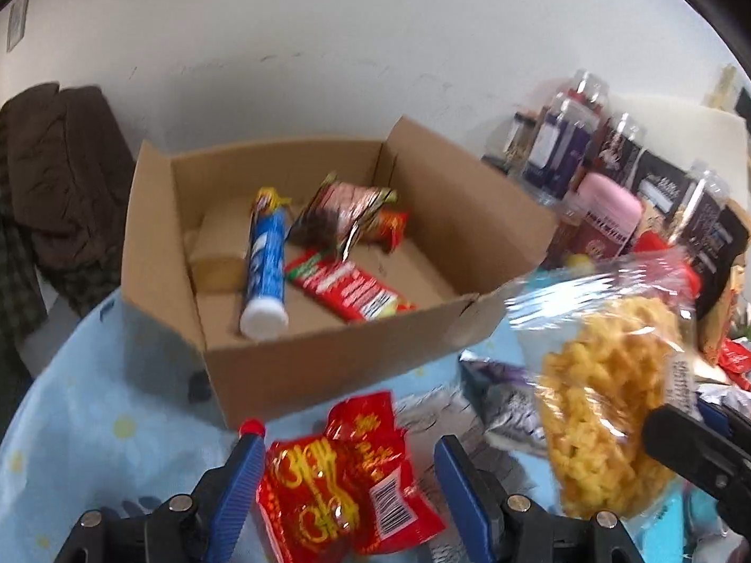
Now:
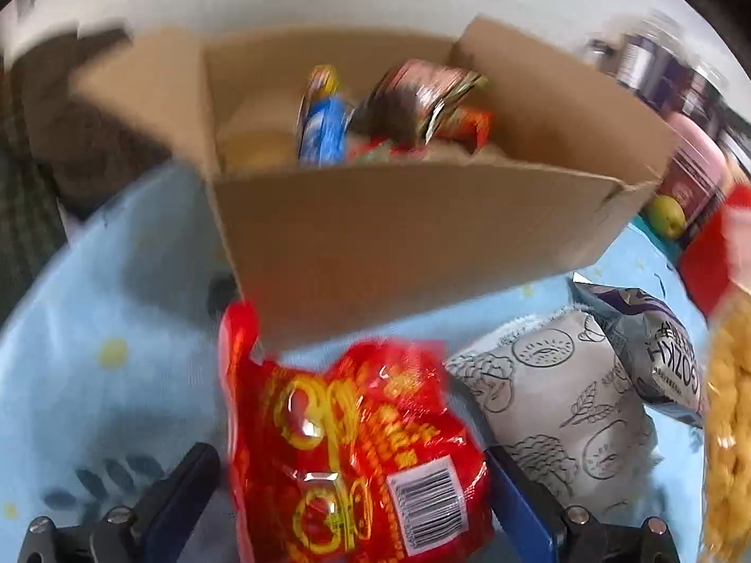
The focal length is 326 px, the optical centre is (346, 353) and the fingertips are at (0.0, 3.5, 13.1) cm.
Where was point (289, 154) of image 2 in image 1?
[240, 275]
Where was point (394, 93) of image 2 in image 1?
[322, 214]
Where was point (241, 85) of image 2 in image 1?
[202, 199]
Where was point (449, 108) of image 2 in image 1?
[365, 223]
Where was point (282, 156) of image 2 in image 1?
[235, 276]
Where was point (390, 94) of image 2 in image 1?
[319, 214]
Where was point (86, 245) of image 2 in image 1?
[89, 340]
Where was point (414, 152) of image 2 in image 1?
[338, 266]
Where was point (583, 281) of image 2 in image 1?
[468, 358]
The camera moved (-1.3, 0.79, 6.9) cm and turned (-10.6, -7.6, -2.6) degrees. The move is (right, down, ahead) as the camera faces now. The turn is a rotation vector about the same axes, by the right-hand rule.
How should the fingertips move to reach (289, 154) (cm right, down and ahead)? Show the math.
In image 1: (240, 275)
Lens distortion: too large to triangulate
Depth ≈ 16.0 cm
Right of the camera ≈ -3.3 cm
Down from the camera ≈ -11.4 cm
Offset = (right, down, depth) − fingertips = (-3.3, -11.4, 16.0) − (0.0, 3.5, 13.1) = (-3.3, -14.9, 2.9) cm
If I closed now, would that point be between the fingertips? no
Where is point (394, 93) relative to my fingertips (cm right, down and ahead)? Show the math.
In image 1: (322, 214)
Lens distortion: too large to triangulate
Depth ≈ 16.0 cm
Right of the camera ≈ 3.1 cm
Down from the camera ≈ -16.9 cm
Offset = (right, down, depth) − fingertips = (3.1, -16.9, 16.0) − (0.0, 3.5, 13.1) = (3.1, -20.4, 2.9) cm
If I closed now, would that point be between the fingertips? no
